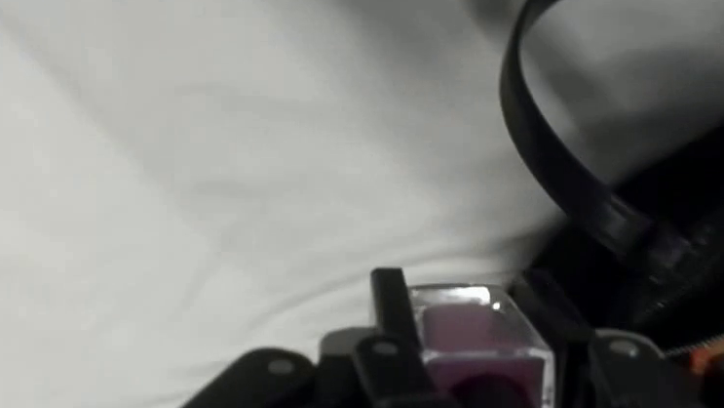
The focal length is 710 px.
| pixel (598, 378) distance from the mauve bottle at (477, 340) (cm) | 2.9 |
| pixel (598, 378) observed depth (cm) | 12.3 |
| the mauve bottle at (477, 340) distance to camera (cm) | 14.7 |
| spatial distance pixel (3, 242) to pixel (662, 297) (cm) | 31.3 |
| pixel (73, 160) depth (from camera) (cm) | 34.0 |
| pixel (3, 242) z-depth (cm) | 36.5 |
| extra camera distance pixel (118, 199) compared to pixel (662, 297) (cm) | 8.6 |
